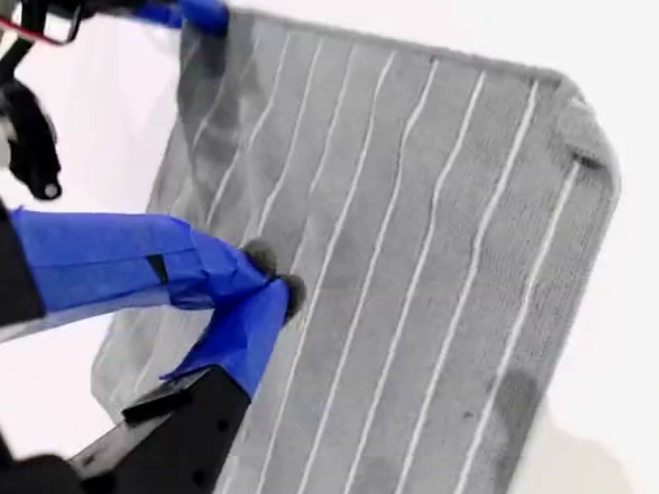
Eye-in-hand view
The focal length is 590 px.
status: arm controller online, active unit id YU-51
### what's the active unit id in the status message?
YU-51

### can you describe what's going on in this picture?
a grey cloth with thin white stripes is spread out on a white surface. a gripper with blue-covered fingers and dark tips is reaching in from the left, right over the cloth. part of another dark and blue mechanism shows in the top left corner.

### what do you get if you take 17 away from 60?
43

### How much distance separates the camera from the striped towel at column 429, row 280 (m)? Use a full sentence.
From the viewpoint of this photo, the striped towel at column 429, row 280 is 0.248 metres away.

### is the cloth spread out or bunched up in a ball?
spread out, mostly flat

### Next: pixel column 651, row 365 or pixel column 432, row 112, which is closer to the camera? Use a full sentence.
Out of pixel column 651, row 365 and pixel column 432, row 112, closest to the camera is pixel column 651, row 365.

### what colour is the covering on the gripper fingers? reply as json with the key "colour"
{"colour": "blue"}

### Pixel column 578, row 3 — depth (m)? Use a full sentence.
The range from the camera to pixel column 578, row 3 is 0.208 metres.

